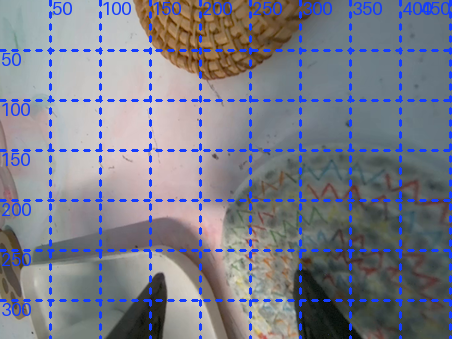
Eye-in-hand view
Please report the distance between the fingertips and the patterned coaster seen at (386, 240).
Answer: Around 2.6 inches, I'd say.
